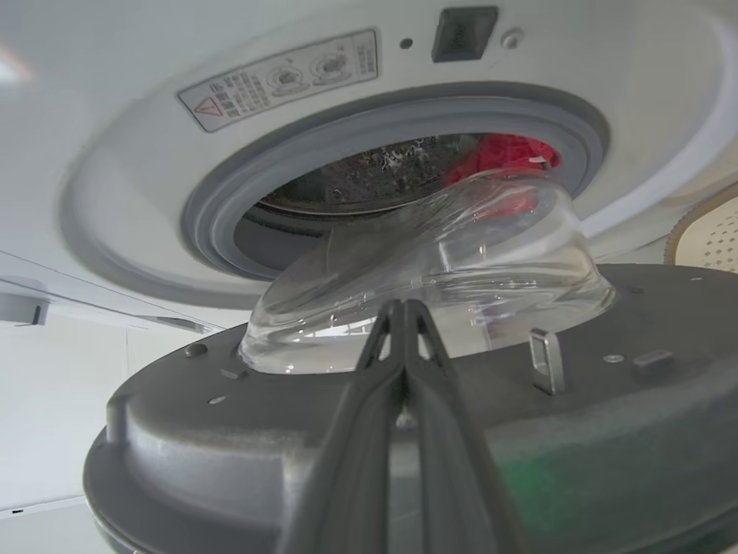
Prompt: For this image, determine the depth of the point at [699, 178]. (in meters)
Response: 0.259 m.

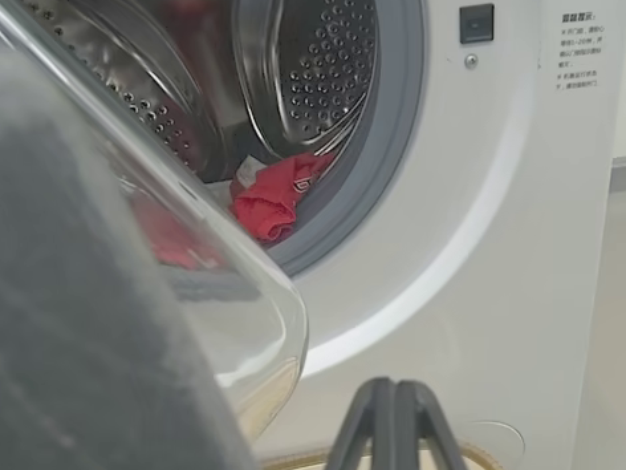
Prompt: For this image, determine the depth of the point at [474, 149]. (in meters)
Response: 0.440 m.

